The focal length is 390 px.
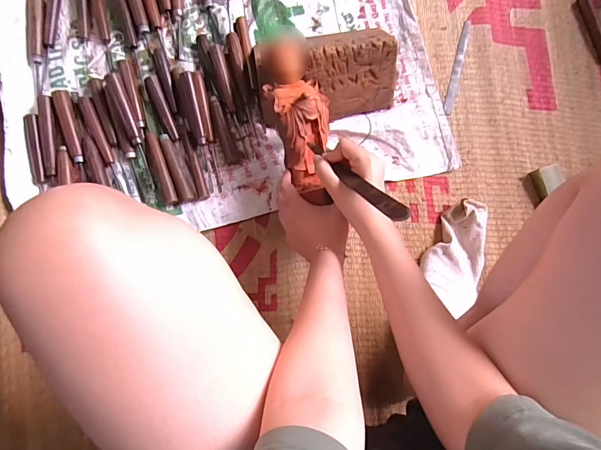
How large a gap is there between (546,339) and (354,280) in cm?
30.0

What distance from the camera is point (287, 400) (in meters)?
0.292

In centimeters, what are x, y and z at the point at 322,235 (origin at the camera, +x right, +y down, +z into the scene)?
(2.9, 1.4, 50.6)

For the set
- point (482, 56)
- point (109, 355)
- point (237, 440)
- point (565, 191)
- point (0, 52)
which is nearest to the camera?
point (109, 355)

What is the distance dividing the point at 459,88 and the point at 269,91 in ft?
1.061

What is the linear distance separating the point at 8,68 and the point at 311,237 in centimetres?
50.4

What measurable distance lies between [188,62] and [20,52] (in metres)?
0.245

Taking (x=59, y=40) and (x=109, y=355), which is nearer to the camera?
(x=109, y=355)

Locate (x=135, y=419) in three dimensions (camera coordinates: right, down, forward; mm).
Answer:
(-111, 131, 261)

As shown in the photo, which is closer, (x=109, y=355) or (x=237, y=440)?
(x=109, y=355)

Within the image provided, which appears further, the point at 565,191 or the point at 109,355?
the point at 565,191

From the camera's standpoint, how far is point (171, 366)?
0.269 metres

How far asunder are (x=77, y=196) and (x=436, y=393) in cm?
32.9

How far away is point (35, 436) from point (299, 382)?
19.32 inches

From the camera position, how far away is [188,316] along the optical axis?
0.282 meters

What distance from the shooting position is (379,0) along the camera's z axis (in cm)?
62.7

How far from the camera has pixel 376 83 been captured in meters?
0.587

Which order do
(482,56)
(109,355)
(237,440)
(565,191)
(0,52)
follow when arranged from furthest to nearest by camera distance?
1. (482,56)
2. (0,52)
3. (565,191)
4. (237,440)
5. (109,355)

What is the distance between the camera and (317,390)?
29.6 cm

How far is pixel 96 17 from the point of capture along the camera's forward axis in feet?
1.990

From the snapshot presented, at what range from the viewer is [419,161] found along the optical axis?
617 mm

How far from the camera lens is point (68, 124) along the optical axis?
58.4 cm

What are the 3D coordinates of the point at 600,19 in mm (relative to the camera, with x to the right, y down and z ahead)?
(499, -343, 644)
